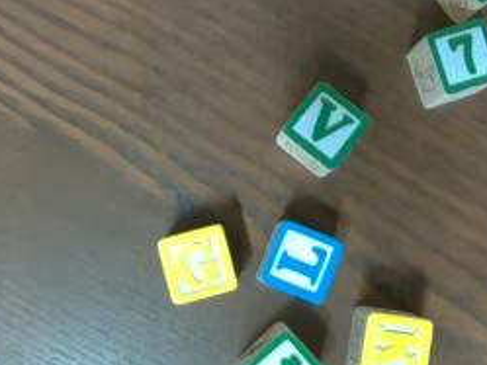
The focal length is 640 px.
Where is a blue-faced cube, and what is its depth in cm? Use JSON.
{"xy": [306, 252], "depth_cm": 28.4}
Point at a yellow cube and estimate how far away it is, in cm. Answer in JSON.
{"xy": [200, 278], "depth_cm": 28.3}
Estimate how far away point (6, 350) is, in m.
0.31
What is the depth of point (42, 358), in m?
0.31
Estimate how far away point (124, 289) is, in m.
0.31
